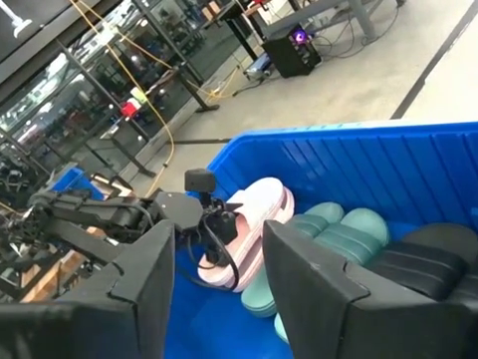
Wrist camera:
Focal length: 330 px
Give the sideways, vertical and forward/back distances from the fingertips to the black slide at (423, 262). (in cm) Return JSON. Count right and up and forward as positive.
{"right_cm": 27.0, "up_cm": -18.2, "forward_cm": 23.7}
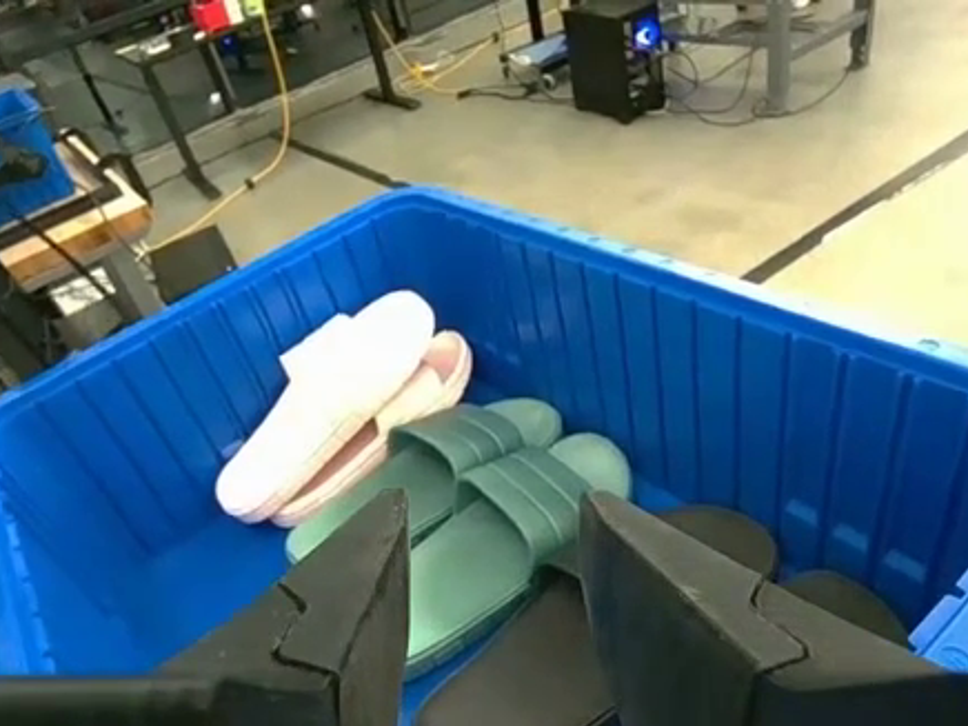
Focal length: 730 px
Give the sideways, vertical and forward/back distances from the fingertips to the black slide at (518, 713). (in cm) Return JSON. Count right and up and forward as positive.
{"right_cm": 3.2, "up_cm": -25.8, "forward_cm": 22.4}
